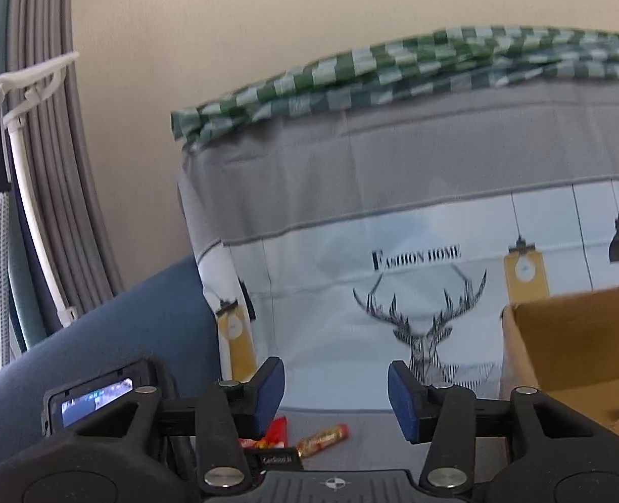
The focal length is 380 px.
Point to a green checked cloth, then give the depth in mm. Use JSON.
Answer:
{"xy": [441, 66], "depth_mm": 489}

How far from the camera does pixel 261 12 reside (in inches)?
27.94

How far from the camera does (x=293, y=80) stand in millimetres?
528

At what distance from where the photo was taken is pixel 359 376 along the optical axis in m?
0.468

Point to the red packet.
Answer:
[274,438]

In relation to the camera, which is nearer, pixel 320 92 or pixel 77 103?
pixel 320 92

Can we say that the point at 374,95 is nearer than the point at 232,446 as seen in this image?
No

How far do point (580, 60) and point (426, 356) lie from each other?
532 millimetres

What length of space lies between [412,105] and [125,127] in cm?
71.1

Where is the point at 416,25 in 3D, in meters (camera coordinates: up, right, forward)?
(0.459, 0.205, 0.640)

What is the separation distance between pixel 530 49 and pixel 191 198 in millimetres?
586

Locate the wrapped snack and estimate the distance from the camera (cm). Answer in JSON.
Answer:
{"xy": [322, 441], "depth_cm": 34.9}

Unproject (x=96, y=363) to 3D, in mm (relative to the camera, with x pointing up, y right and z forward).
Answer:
(-105, -210, 316)

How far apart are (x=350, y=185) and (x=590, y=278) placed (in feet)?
1.249

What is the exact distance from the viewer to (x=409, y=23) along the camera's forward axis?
2.109ft

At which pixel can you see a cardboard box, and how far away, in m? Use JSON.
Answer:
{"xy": [608, 329], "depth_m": 0.265}

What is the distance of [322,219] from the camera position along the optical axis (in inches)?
21.94

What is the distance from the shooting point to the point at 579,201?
0.442m

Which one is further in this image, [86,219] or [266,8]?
[86,219]

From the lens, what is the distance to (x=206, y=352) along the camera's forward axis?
17.85 inches

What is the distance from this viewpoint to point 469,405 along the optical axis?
7.8 cm
